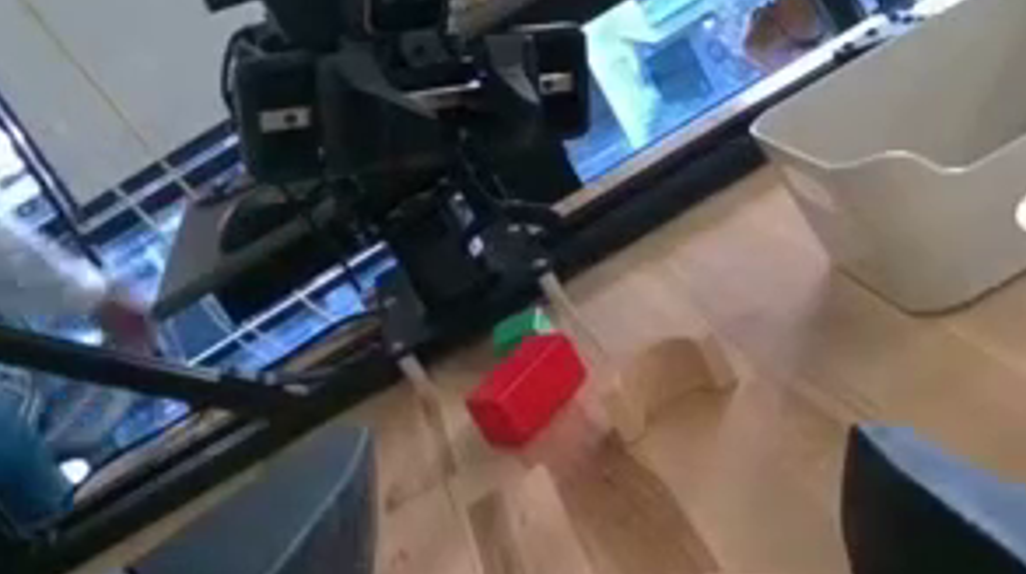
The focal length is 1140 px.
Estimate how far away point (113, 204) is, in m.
3.065
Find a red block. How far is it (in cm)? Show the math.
Position in the image: (530, 390)
Endpoints: (483, 434), (572, 344)
Size in the image = √((572 - 483)² + (434 - 344)²) = 127 px
Actual size ≈ 6.7 cm
Depth = focal length × actual size / size in the image = 1140 × 6.7 / 127 = 60.1 cm
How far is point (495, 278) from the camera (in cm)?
76.8
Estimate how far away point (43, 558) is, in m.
0.761
